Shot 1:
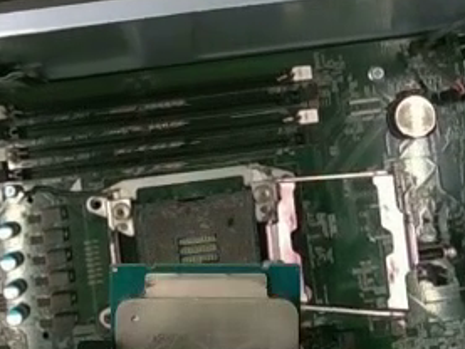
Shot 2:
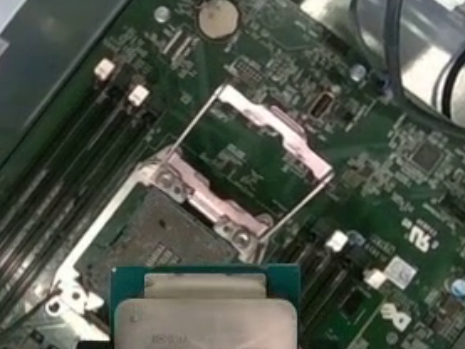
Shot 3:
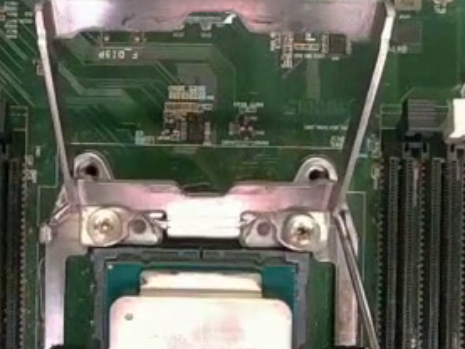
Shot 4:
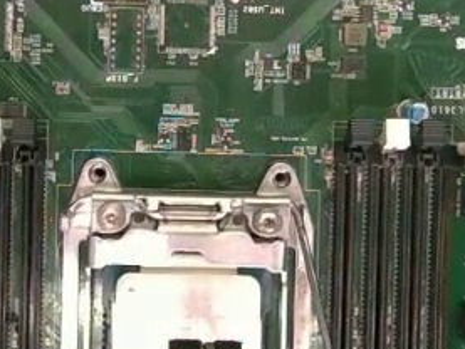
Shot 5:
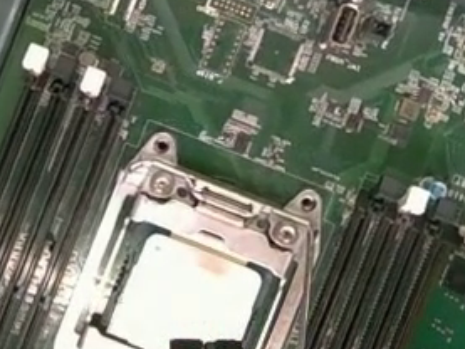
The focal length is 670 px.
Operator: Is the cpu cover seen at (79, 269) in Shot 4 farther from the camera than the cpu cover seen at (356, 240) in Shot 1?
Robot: no
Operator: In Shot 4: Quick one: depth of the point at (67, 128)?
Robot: 19.8 cm
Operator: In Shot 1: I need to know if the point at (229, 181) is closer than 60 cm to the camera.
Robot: yes
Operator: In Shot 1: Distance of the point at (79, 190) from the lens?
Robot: 32.4 cm
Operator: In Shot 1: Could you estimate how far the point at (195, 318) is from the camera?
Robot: 15.9 cm
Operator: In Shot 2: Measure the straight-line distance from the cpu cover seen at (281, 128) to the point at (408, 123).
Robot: 8.6 cm
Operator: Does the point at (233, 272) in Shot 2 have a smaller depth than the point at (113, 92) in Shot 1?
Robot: yes
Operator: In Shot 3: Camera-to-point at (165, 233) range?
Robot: 16.0 cm
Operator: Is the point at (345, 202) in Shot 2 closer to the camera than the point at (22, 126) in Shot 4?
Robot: no
